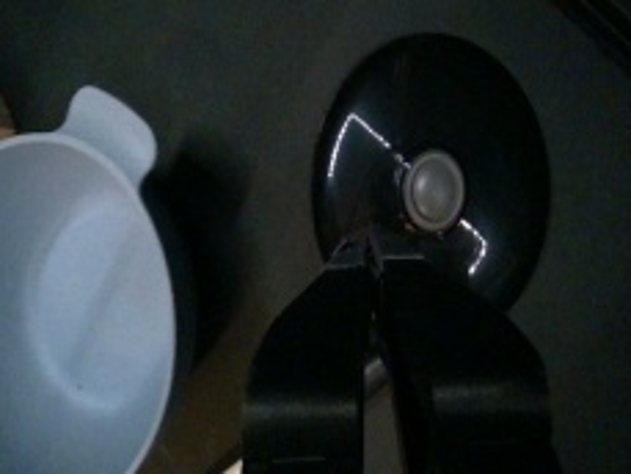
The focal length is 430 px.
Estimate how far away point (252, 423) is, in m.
0.07
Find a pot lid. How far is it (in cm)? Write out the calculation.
Location: (436, 183)
Edge pixels: (324, 129), (548, 190)
Span in the image = √((548 - 324)² + (190 - 129)²) = 232 px
Physical span ≈ 11.3 cm
Depth = focal length × physical span / span in the image = 430 × 11.3 / 232 = 20.9 cm
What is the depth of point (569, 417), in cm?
21.1
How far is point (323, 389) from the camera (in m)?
0.07
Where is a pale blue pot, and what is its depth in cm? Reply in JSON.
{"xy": [67, 315], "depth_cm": 21.8}
